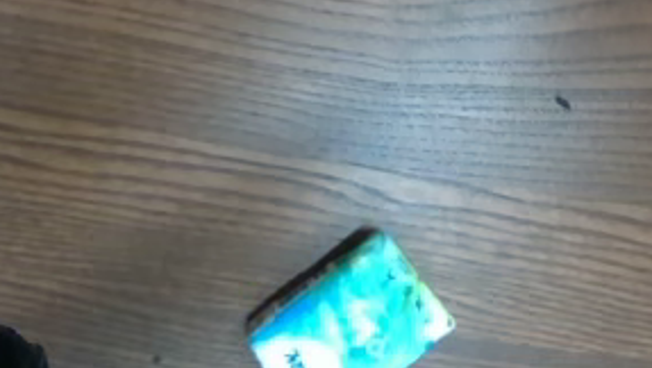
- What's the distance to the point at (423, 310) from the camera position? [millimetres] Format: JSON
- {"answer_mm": 316}
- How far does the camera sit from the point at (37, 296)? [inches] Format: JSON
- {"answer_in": 13.1}
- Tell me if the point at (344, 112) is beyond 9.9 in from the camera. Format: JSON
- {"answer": true}
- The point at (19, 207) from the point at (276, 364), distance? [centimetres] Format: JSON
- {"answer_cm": 12.9}
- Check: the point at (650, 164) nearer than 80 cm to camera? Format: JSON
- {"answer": true}
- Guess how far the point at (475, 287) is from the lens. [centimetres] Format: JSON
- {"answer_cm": 34.9}
